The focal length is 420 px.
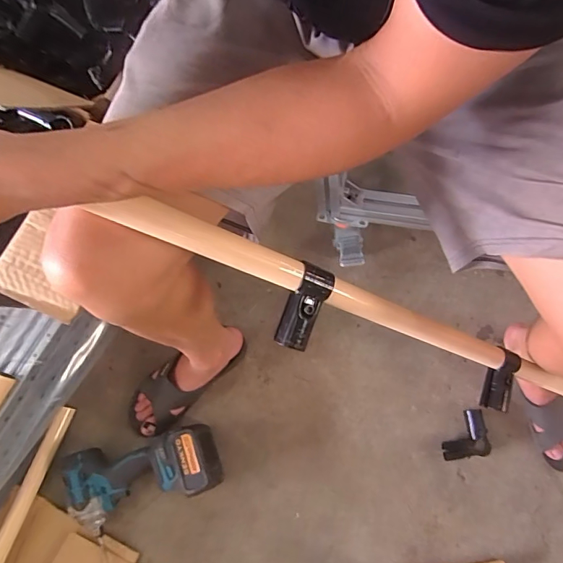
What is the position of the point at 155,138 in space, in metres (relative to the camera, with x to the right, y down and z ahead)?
(-0.073, -0.083, 0.274)

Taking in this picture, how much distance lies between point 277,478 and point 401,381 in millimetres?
286

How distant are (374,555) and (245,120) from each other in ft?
2.367

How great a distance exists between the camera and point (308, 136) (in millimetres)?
273

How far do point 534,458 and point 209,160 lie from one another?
746 millimetres

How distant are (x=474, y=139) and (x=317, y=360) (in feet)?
1.702

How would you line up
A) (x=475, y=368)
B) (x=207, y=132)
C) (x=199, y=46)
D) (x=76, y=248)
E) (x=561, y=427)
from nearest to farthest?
(x=207, y=132)
(x=76, y=248)
(x=199, y=46)
(x=561, y=427)
(x=475, y=368)

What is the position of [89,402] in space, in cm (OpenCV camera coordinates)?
(-34.9, 23.1, 81.6)

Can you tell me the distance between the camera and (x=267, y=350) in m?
0.814

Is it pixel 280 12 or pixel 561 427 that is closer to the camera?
pixel 280 12

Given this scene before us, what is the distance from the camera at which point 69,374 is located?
2.506 feet

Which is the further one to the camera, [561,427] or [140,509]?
[140,509]

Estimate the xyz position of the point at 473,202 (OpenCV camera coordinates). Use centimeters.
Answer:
(18.1, -7.2, 38.4)

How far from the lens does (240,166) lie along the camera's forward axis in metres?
0.286

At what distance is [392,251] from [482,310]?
209 mm

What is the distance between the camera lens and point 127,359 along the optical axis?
2.771ft

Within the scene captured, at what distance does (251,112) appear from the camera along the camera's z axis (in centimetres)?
27.9

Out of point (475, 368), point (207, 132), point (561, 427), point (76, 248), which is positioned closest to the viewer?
point (207, 132)

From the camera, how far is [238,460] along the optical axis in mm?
760

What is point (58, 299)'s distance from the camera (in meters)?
0.589

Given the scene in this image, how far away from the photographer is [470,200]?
387 mm

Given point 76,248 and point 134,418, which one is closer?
point 76,248

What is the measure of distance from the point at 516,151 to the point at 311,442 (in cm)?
58.7
